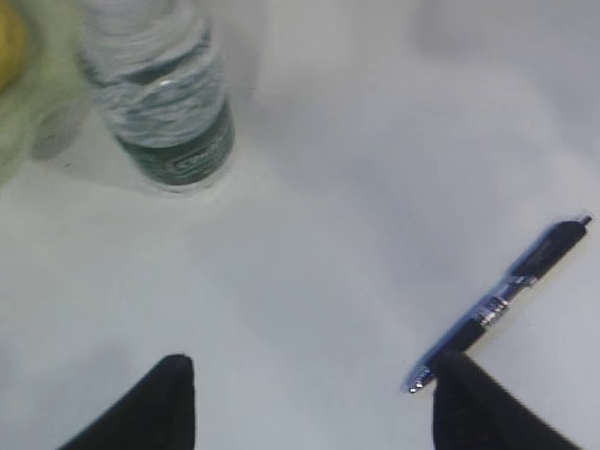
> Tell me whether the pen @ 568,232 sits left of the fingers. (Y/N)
N
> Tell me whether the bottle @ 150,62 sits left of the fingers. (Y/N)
Y
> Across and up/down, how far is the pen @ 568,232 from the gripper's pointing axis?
15cm to the right / 4cm down
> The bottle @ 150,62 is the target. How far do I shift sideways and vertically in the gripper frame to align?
6cm to the left / 6cm up
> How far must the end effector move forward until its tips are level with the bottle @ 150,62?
13cm
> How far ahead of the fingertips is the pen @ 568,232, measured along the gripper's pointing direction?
22cm
